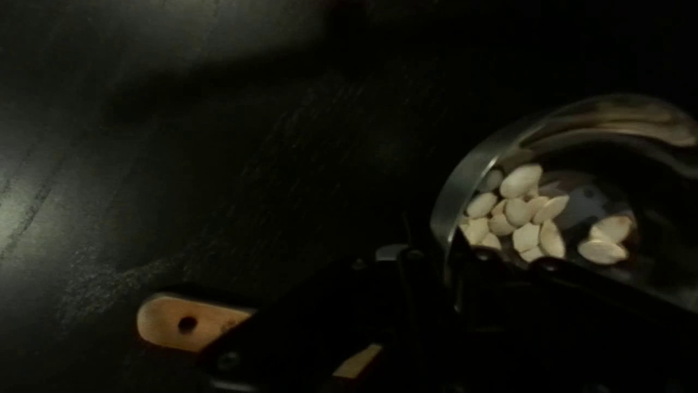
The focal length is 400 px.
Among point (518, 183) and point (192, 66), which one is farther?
point (518, 183)

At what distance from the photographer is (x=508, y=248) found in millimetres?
194

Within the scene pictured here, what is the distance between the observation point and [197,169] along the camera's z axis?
0.168 meters

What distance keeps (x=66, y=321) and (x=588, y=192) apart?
0.780ft

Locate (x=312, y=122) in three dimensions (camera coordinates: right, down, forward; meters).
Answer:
(-0.017, -0.033, 0.175)

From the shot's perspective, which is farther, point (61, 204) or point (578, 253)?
point (578, 253)

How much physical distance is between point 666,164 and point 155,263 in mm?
220

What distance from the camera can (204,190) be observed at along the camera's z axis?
17.1 cm

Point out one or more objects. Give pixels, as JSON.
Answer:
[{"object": "silver bowl", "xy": [454, 204]}]

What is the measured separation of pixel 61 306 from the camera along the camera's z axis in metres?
0.167

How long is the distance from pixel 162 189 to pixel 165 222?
0.047ft

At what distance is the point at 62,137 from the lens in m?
0.155

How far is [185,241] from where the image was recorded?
0.173 m

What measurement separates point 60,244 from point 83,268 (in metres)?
0.013

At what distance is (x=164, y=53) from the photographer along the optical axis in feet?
0.514

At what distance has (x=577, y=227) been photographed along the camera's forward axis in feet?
0.633

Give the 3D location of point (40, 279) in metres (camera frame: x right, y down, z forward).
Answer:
(-0.126, 0.033, 0.163)

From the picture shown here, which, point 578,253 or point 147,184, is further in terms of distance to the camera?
point 578,253
